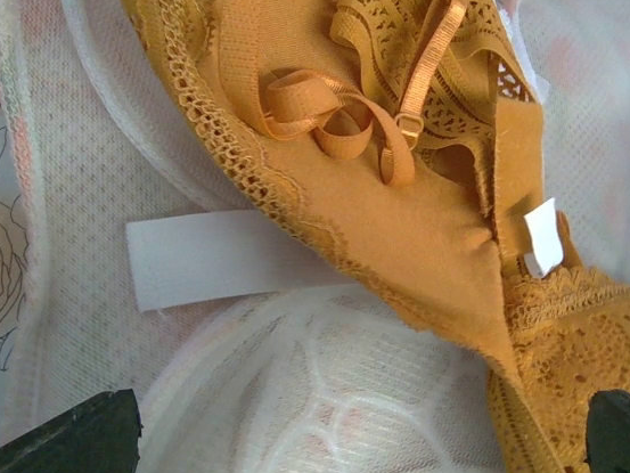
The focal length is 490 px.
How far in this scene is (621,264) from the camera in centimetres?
22.1

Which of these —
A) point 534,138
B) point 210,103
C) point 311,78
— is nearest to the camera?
point 210,103

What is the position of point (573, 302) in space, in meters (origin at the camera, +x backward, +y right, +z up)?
(-0.147, 0.080, -0.020)

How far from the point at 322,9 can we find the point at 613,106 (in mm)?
180

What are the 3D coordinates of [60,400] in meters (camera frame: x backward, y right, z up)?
(-0.129, -0.064, -0.042)

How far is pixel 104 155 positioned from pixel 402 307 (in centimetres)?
9.1

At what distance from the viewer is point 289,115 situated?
0.414ft

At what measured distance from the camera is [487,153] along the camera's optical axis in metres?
0.148

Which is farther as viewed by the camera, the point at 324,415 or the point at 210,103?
the point at 324,415

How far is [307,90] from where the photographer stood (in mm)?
126

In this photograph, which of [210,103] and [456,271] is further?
[456,271]

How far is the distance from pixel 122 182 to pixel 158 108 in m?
0.023

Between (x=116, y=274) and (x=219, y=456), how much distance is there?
2.27 inches

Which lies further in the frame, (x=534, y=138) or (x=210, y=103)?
(x=534, y=138)

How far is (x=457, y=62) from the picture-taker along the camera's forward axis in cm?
15.3

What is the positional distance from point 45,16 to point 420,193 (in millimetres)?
115

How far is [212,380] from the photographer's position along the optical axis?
0.142 meters

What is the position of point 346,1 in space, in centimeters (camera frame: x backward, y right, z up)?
(-14.4, 1.0, 6.9)

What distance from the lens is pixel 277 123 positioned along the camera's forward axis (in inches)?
4.95

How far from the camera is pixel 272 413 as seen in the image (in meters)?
0.145

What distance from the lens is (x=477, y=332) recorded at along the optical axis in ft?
0.419

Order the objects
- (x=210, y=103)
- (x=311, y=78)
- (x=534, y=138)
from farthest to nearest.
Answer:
(x=534, y=138) > (x=311, y=78) > (x=210, y=103)

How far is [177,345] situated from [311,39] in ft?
0.315
